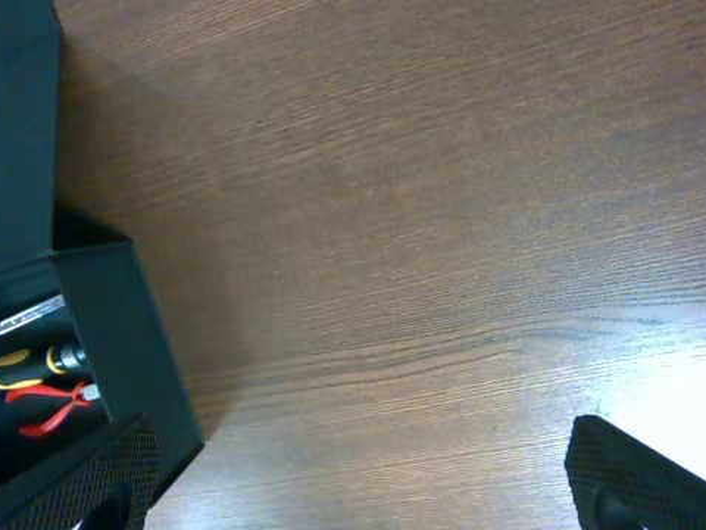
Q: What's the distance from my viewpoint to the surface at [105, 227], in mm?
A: 383 millimetres
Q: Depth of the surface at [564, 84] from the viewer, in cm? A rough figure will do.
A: 31 centimetres
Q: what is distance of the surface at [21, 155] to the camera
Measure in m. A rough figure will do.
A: 0.32 metres
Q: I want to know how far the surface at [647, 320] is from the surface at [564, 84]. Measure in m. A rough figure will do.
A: 0.17 metres
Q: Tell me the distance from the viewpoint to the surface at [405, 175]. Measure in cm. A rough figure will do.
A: 34 centimetres
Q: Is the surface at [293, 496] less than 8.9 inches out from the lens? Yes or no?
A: no
